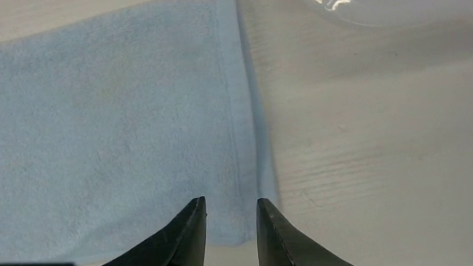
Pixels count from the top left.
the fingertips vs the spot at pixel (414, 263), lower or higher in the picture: higher
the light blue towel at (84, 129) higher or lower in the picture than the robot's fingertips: higher
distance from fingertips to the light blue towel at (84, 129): 15 centimetres
